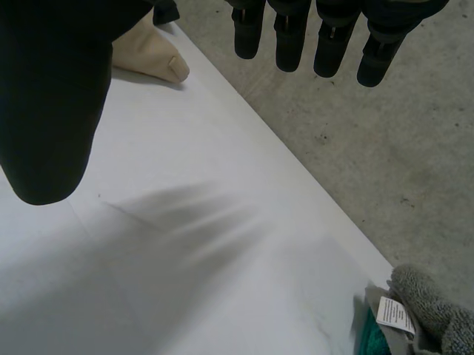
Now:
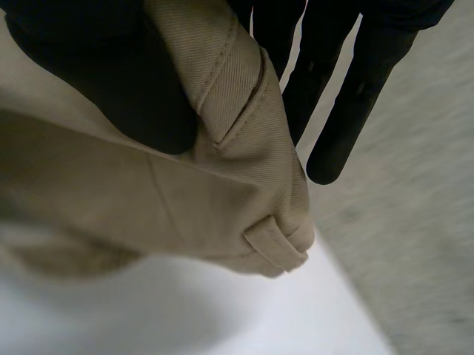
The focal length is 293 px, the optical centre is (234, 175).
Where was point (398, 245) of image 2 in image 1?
[365, 153]
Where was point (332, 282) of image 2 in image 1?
[319, 188]
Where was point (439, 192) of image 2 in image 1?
[393, 107]
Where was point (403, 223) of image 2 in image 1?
[368, 135]
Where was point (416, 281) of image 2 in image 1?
[380, 176]
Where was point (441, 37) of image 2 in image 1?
out of view
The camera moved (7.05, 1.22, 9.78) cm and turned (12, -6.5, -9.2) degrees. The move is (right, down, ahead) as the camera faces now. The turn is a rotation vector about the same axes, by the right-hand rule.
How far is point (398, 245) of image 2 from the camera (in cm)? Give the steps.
In image 1: (365, 153)
Lens distortion: small
Corrected for the turn = (365, 153) rotated by (-12, 6.5, 9.2) degrees = (406, 241)
Parallax in x = 406 − 398 = 8 px, too small to triangulate
Estimated depth ≈ 46.2 cm
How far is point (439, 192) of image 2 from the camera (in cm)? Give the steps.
In image 1: (393, 107)
Lens distortion: small
Corrected for the turn = (393, 107) rotated by (-12, 6.5, 9.2) degrees = (440, 197)
Parallax in y = 197 − 192 = 5 px, too small to triangulate
Estimated depth ≈ 44.2 cm
